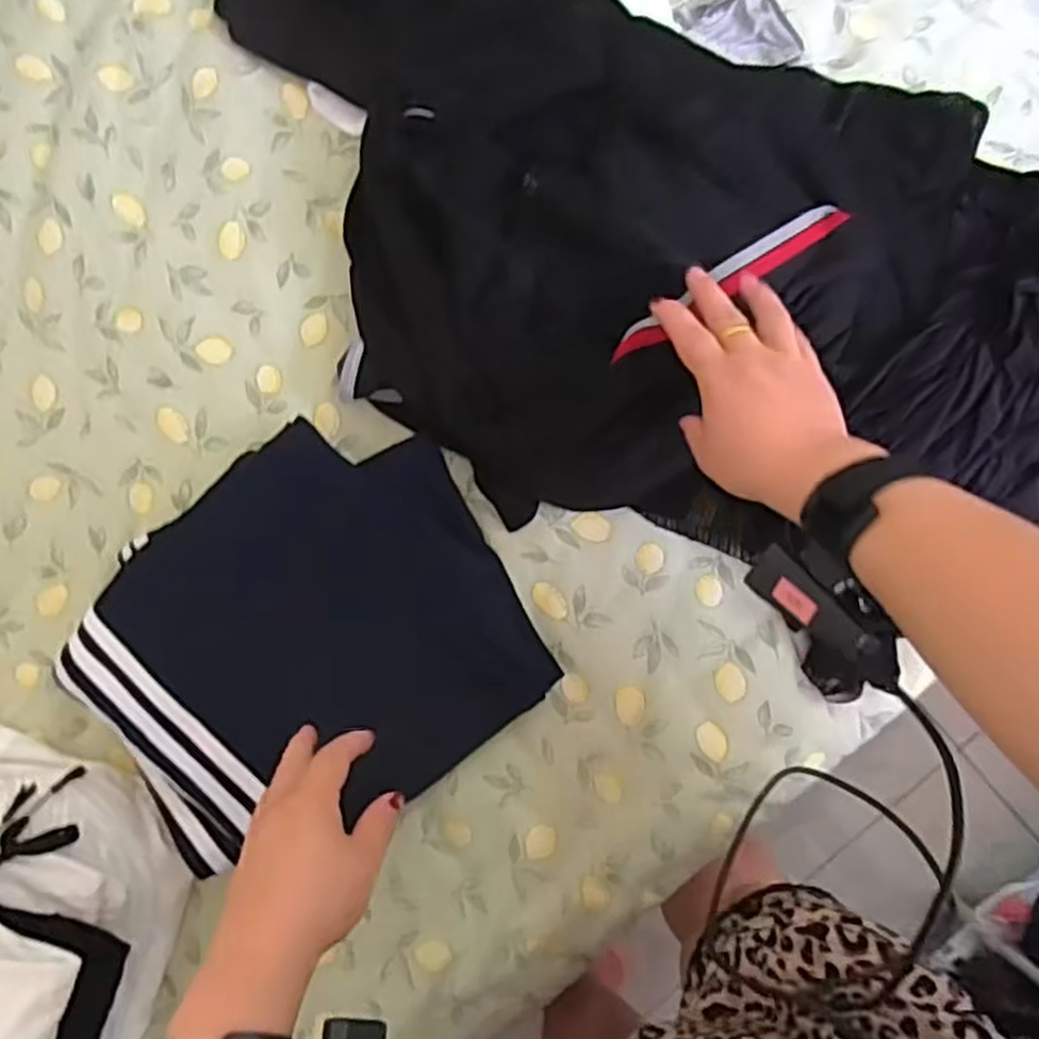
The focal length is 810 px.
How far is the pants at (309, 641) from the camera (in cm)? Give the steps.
Edge pixels: (76, 699), (440, 450)
True span: about 30.5 cm
Apparent span = sqrt((440 - 76)^2 + (699 - 450)^2) = 441 px
Distance from the camera = focal length * true span / apparent span = 810 * 30.5 / 441 = 56.0 cm
